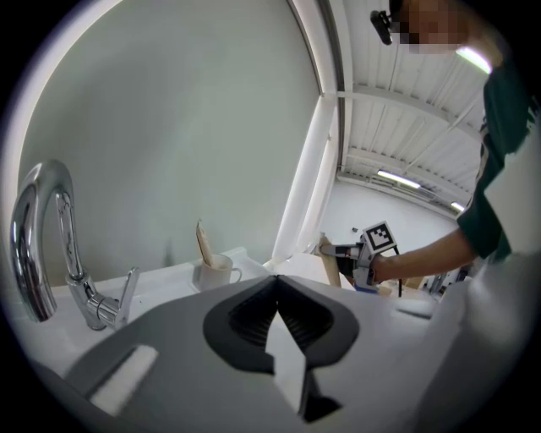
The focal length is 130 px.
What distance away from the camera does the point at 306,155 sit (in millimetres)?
1258

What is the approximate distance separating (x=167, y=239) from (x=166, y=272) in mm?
174

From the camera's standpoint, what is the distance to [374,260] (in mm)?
235

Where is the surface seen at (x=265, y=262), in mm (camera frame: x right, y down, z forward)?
(-68, 475, 1247)

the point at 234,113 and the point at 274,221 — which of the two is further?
the point at 274,221

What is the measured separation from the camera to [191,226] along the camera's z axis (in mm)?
438

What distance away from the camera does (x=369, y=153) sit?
2440mm

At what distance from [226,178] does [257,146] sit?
0.263m

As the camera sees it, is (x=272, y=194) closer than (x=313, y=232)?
Yes

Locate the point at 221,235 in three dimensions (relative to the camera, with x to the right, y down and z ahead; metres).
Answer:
(-0.247, 0.098, 0.605)

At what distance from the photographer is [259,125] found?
22.94 inches

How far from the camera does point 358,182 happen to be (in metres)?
3.768

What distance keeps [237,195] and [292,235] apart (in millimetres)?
835

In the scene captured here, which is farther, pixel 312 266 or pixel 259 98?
pixel 312 266

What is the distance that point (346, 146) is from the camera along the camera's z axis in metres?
2.372

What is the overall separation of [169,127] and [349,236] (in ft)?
16.147

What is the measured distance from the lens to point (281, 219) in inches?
50.46

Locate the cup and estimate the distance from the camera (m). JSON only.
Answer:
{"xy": [216, 272], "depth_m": 0.288}
